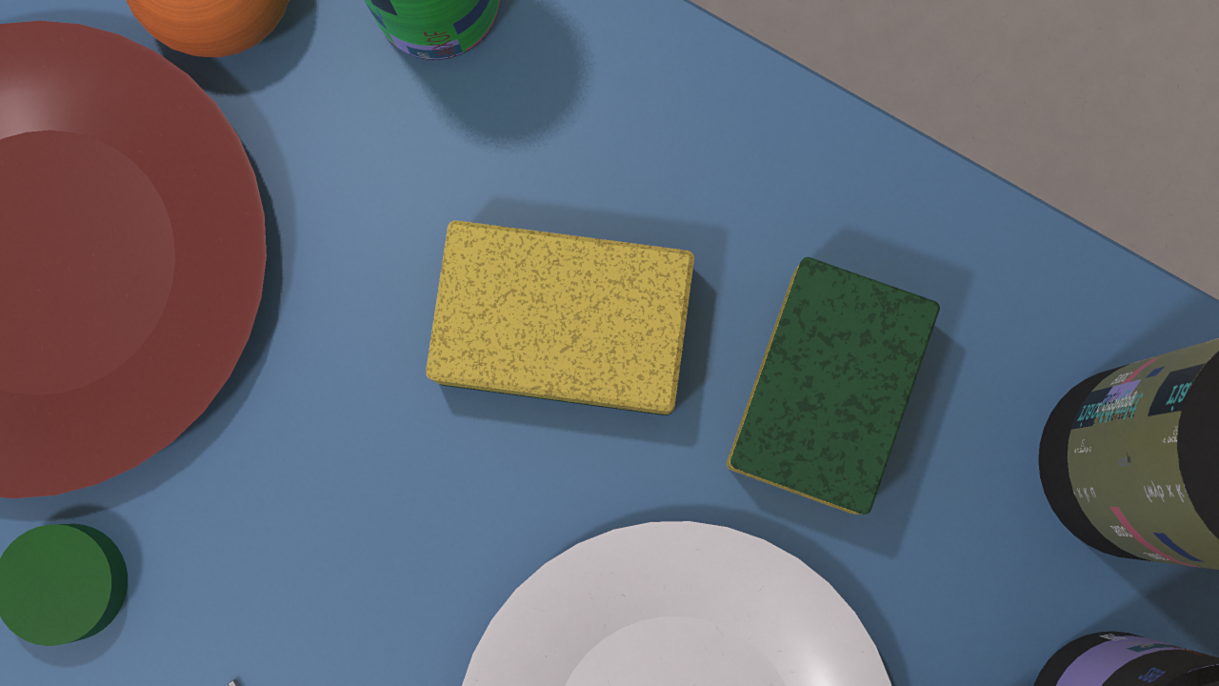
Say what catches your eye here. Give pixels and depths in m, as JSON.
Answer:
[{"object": "sponge", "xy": [833, 386], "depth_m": 0.535}]

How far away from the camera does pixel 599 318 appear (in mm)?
546

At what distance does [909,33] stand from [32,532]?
1.084 m

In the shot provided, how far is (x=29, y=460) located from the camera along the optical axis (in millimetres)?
562

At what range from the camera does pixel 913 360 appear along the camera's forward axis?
53.6 cm

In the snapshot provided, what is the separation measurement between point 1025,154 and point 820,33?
23.6cm

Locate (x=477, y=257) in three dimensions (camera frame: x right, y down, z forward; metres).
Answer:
(-0.051, -0.033, 0.550)

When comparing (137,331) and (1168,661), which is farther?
(137,331)

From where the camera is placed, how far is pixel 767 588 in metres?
0.551

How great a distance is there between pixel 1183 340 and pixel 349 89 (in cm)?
35.4

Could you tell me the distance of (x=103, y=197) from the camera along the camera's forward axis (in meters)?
0.584

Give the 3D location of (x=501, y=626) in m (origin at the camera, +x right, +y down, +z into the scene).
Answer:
(-0.042, 0.110, 0.550)

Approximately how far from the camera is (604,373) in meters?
0.544

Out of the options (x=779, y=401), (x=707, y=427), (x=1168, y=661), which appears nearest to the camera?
(x=1168, y=661)

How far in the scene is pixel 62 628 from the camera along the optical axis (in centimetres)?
55.1

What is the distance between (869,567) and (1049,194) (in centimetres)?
93.1

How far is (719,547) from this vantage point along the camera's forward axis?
55.2cm

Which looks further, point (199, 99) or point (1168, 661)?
point (199, 99)
